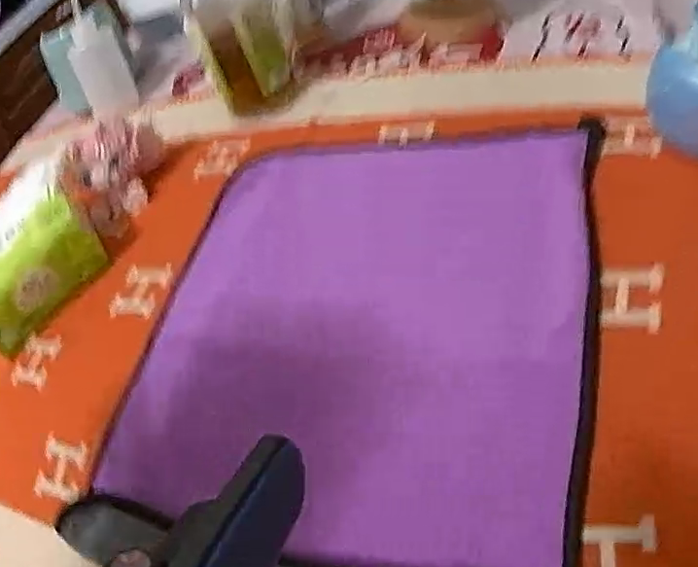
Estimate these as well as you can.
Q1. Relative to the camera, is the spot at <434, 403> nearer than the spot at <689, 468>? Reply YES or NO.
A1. NO

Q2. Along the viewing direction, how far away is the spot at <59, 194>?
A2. 0.462 meters

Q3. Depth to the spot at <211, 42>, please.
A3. 0.481 meters

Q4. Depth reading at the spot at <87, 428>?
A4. 0.381 meters

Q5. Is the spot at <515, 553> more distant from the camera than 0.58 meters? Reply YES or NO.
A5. NO

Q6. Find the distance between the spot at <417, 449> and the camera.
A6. 0.290 meters

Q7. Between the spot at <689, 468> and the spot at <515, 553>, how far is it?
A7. 0.092 meters

